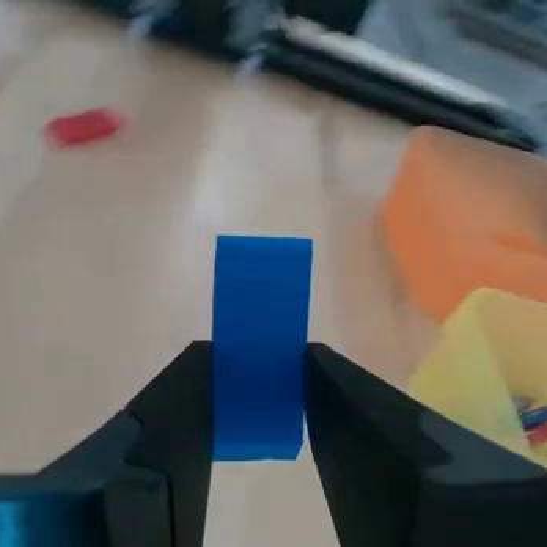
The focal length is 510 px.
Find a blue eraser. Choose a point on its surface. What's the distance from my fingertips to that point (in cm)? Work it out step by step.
Where the fingertips would meet: pixel (267, 369), depth ≈ 10.9 cm
Blue eraser: pixel (263, 264), depth ≈ 10.3 cm
Ahead = object depth - fingertip depth = 10.3 - 10.9 = -0.6 cm
Right of the fingertips ≈ -0.2 cm
Down from the fingertips ≈ -2.2 cm
Straight-line distance = √(ahead² + right² + down²) = √((-0.6)² + (-0.2)² + (-2.2)²) = 2.3 cm
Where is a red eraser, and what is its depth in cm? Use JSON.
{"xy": [79, 128], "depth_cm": 33.6}
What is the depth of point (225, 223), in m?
0.321
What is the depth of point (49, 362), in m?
0.219
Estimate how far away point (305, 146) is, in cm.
42.0
